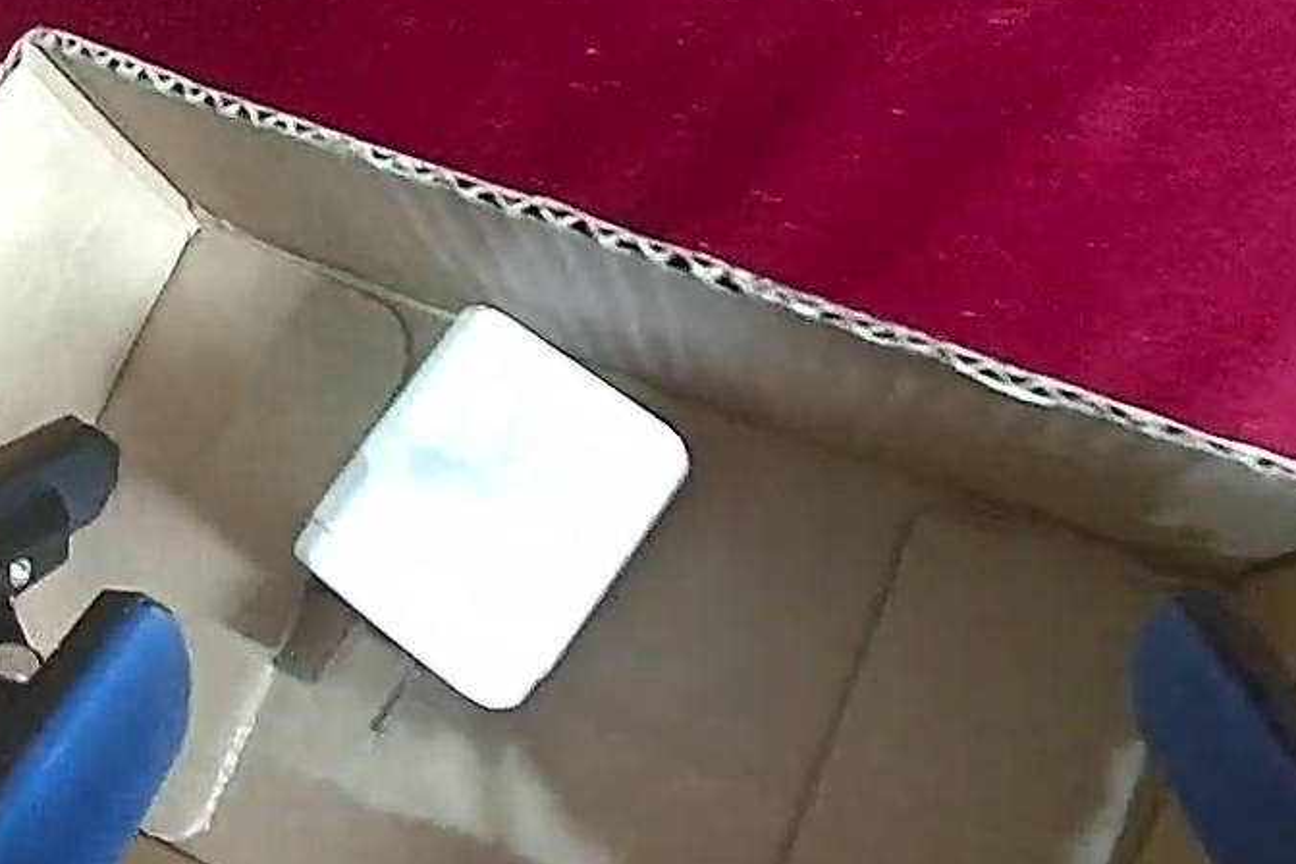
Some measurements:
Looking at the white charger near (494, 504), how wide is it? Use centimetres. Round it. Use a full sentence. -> The width of the white charger near (494, 504) is 4 centimetres.
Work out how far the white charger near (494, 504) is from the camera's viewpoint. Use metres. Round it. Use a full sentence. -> In camera coordinates, the white charger near (494, 504) has a depth of 0.17 metres.
